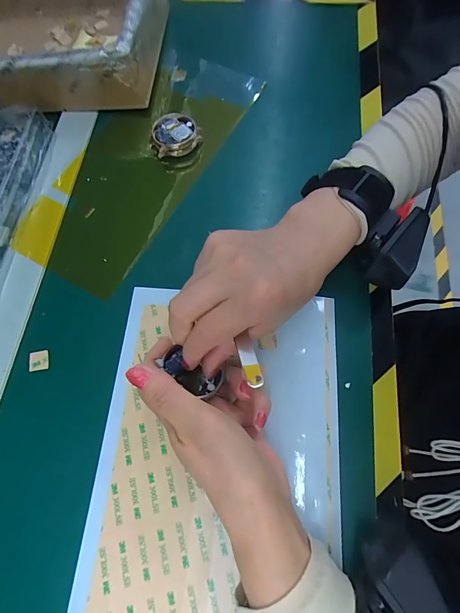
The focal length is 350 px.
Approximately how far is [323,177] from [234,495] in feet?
0.749

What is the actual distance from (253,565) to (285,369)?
0.130 m

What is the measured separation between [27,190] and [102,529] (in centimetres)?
30.0

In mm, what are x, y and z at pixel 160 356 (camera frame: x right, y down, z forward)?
(-48, 34, 240)

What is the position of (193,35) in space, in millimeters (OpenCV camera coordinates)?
(-48, -358, 462)

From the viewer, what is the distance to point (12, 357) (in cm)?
28.5

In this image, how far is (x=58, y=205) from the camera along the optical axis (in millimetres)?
335

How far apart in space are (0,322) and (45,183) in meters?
0.145

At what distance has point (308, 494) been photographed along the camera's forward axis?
0.240 meters

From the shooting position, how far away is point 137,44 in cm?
33.5

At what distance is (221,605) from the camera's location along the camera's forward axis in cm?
21.9

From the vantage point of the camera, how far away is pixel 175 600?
0.724 ft

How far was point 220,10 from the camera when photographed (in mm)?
456

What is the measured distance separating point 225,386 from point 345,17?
1.736 feet

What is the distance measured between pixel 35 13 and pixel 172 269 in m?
0.408

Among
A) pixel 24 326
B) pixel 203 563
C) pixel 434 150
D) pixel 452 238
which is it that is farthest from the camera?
pixel 452 238

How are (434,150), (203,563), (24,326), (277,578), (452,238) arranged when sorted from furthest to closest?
(452,238) → (24,326) → (434,150) → (203,563) → (277,578)

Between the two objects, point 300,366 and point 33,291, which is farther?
point 33,291

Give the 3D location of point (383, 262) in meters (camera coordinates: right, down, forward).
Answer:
(0.110, -0.031, 0.250)

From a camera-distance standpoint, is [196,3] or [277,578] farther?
[196,3]

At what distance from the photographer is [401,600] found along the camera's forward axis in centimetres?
17.6

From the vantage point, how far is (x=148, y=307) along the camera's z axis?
0.295 meters

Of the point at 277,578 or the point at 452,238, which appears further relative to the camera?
the point at 452,238
